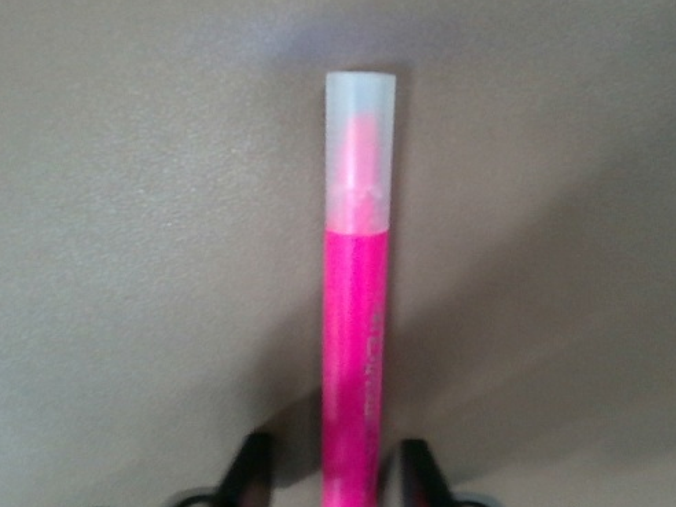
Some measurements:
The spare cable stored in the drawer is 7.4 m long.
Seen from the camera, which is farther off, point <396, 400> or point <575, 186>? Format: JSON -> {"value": "point <396, 400>"}
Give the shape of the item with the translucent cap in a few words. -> Long, thin cylinder
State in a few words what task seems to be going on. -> Picking up a pink marker
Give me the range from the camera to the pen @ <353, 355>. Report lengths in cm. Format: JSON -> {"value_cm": 13.1}
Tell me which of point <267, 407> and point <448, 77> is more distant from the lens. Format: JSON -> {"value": "point <267, 407>"}
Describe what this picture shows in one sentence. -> A bright pink pen or marker with a translucent cap is seen against a plain greyish-tan surface, with two black gripper tips at the bottom edge.
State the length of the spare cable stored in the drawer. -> 7.4 m
